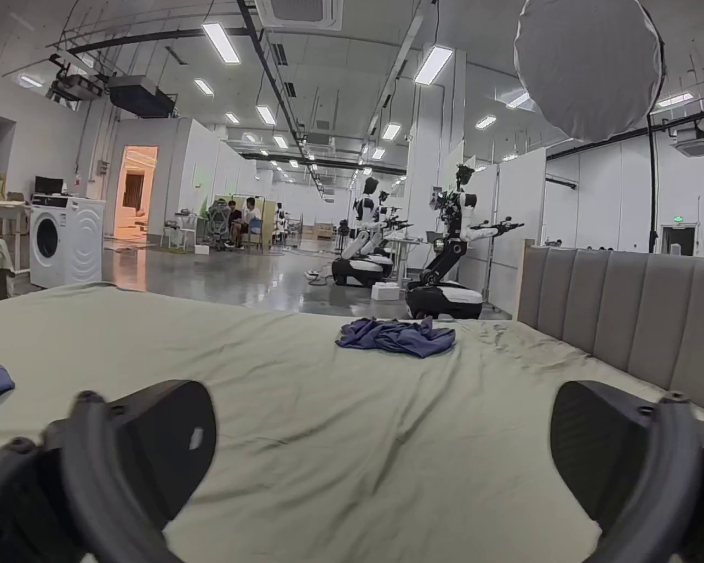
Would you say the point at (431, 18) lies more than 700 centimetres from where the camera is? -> No.
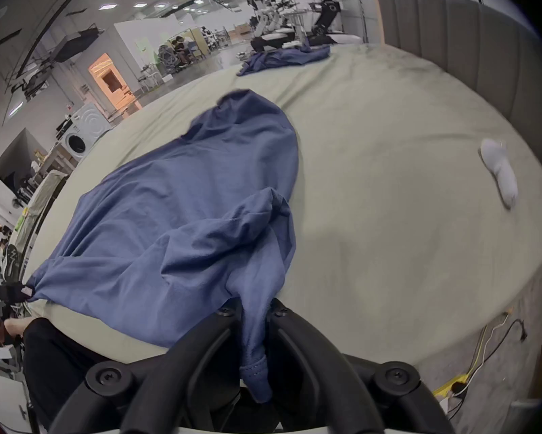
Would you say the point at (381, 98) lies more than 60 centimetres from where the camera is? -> No.
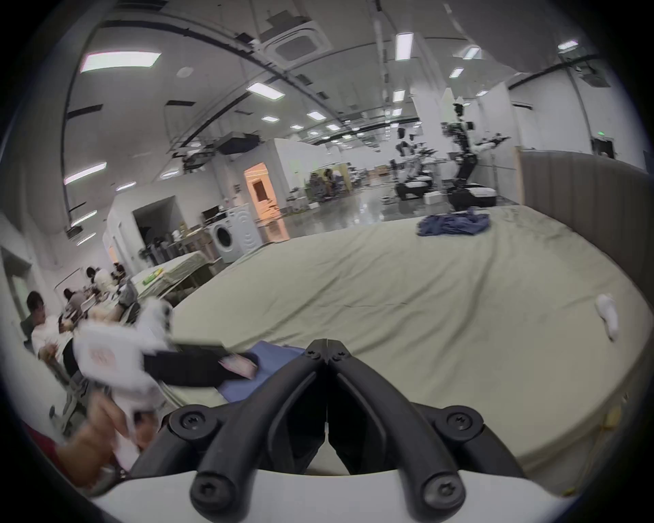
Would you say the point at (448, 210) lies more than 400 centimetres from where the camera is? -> No.
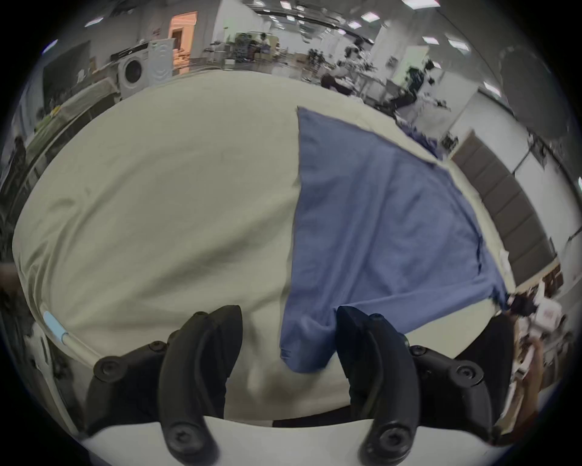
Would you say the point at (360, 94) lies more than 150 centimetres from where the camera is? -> Yes.
